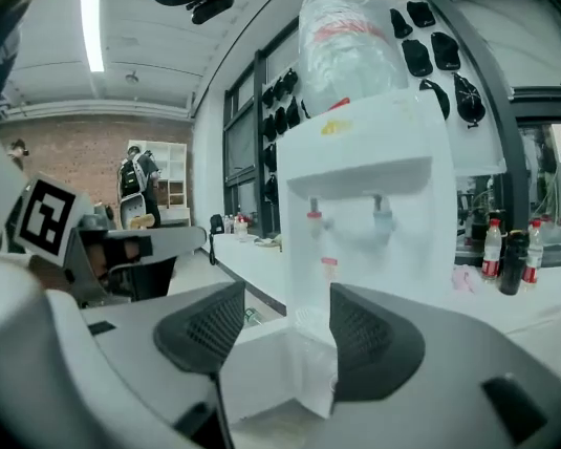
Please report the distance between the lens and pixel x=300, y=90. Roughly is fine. 101 cm or so.
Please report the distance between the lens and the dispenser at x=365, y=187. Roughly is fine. 23 cm or so.
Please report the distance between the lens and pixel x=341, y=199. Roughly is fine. 26 cm or so.
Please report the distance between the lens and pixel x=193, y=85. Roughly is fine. 196 cm or so.
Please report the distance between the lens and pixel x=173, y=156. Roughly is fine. 238 cm or so.
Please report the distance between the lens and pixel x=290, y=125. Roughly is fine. 113 cm or so.
